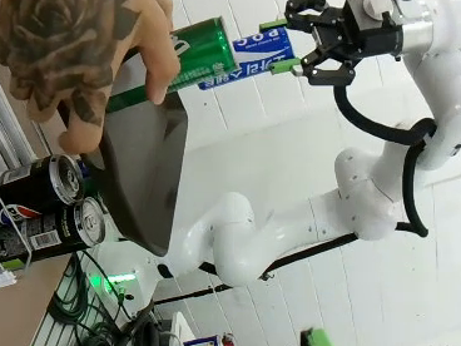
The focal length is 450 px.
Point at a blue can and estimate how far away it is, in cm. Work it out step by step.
Pixel: (257, 52)
Endpoints: (236, 40), (248, 76)
Size in pixels = sqrt((248 - 236)**2 + (76 - 40)**2) = 38 px
True size ~ 4.9 cm
Distance from the camera = focal length * true size / size in pixels = 450 * 4.9 / 38 = 58.0 cm
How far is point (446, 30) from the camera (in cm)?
51.7
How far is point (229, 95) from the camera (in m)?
1.98
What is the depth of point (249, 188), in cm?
212.9
